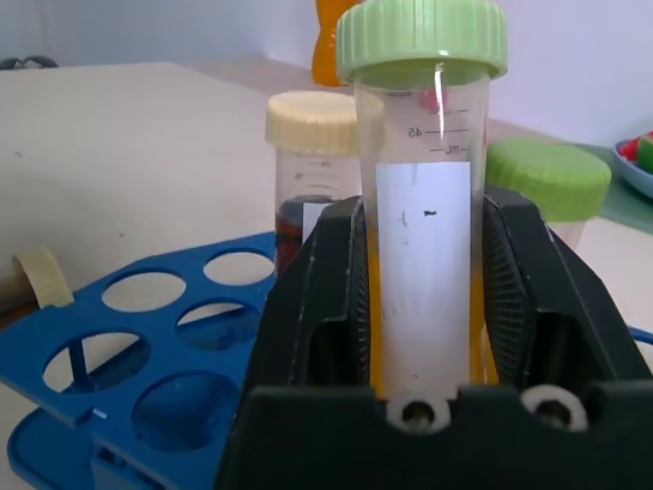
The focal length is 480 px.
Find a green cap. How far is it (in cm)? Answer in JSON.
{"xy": [443, 28], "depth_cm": 8.0}
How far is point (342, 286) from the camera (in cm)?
7.1
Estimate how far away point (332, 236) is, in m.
0.084
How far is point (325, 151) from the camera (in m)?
0.143
